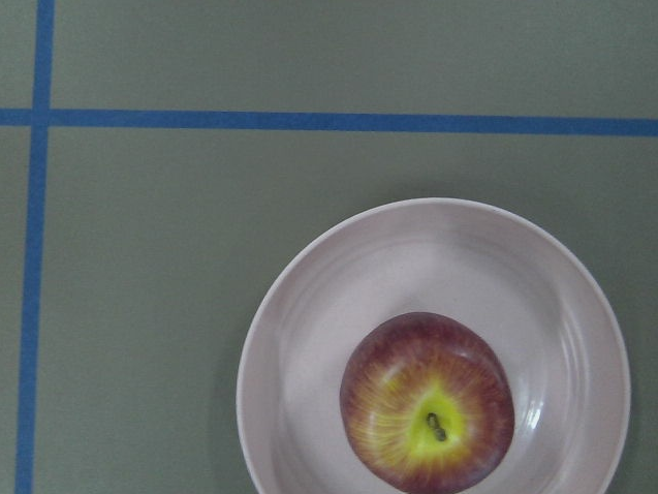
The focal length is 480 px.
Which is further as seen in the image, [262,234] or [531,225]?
[262,234]

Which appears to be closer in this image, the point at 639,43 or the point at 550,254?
the point at 550,254

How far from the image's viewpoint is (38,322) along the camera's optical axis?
262 mm

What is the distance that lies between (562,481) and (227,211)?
0.225m

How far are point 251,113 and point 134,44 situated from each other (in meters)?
0.075

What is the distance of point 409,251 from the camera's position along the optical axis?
25.5cm

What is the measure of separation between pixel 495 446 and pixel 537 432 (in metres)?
0.060

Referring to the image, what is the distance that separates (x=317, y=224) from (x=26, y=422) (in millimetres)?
192

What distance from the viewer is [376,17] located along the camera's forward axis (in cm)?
26.7

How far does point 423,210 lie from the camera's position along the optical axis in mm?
243

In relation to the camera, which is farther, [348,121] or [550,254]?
[348,121]

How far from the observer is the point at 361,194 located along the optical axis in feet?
0.866

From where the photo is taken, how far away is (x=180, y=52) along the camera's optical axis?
0.871 feet

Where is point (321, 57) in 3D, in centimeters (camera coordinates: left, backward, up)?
(0.4, -26.6, 10.5)

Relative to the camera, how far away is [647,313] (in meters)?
0.263

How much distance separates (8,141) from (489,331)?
0.282m

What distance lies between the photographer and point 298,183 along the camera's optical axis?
0.264 meters

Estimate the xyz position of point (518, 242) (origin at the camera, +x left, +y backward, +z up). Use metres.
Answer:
(-0.096, -0.244, 0.002)

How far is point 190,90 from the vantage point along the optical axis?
0.869 feet

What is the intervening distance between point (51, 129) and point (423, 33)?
8.36 inches

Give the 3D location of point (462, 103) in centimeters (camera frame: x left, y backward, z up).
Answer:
(-7.4, -26.6, 7.9)
